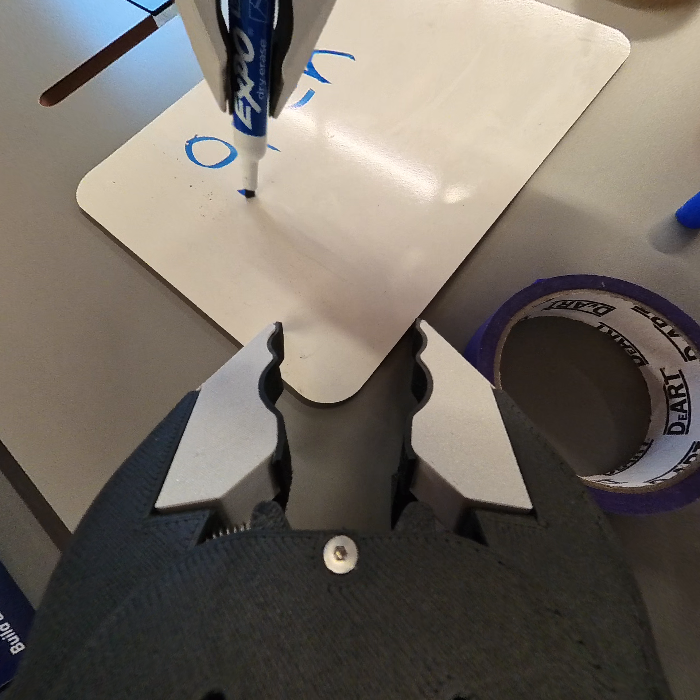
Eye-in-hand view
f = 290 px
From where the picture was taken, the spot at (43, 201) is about nineteen centimetres away.
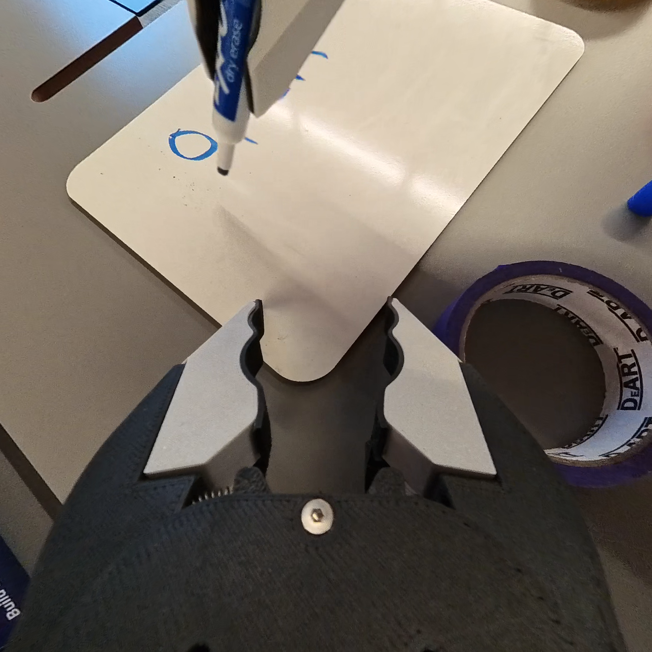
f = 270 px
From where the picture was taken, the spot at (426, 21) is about twenty-one centimetres away.
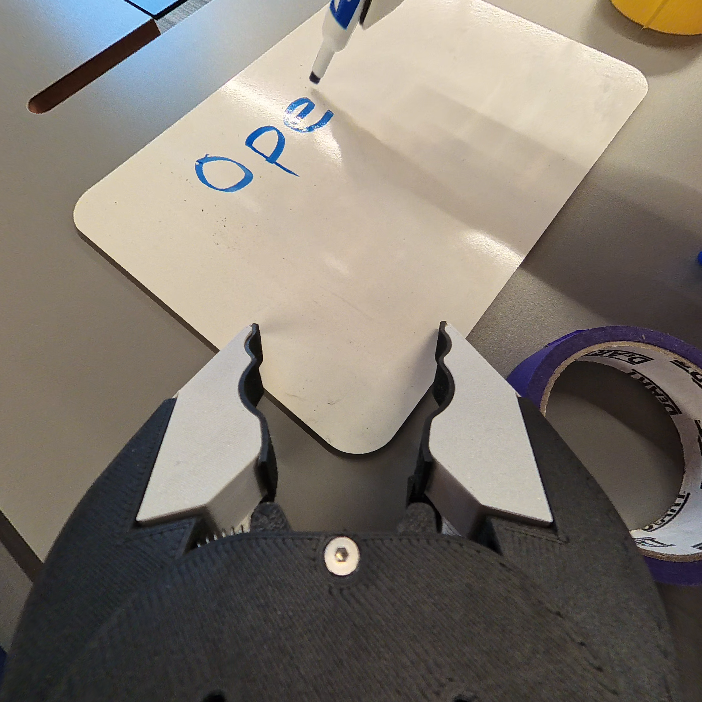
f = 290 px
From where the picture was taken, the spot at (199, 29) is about twenty-two centimetres away.
